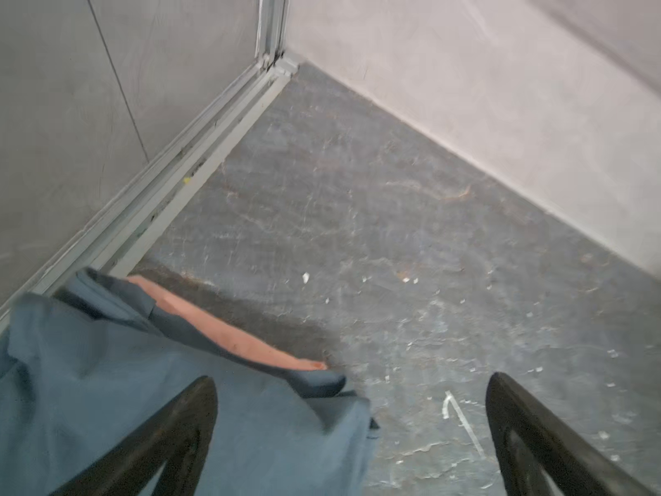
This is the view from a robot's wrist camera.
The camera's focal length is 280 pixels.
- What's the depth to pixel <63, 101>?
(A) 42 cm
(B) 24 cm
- (B) 24 cm
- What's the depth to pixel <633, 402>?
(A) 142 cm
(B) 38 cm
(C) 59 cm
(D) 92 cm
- (B) 38 cm
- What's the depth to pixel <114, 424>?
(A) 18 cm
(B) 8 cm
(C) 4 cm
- (A) 18 cm
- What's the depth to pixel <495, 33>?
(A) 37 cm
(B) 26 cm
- (A) 37 cm
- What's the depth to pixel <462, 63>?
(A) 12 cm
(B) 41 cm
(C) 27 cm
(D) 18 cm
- (B) 41 cm
